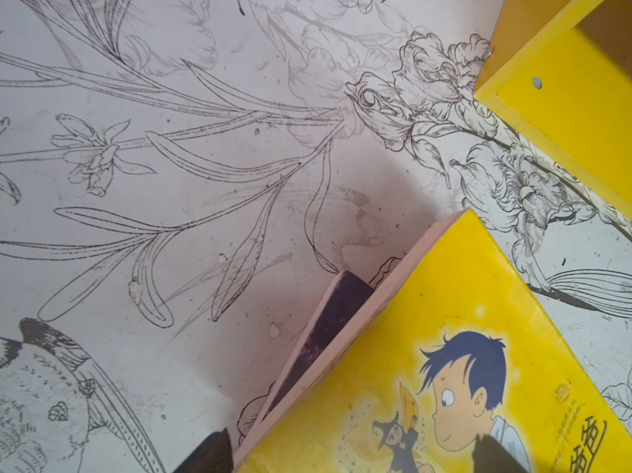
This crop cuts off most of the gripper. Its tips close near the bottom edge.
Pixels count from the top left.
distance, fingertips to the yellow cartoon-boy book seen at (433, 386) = 6.5 centimeters.
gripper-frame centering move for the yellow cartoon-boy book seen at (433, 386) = Right: 3.8 centimeters, down: 2.3 centimeters.
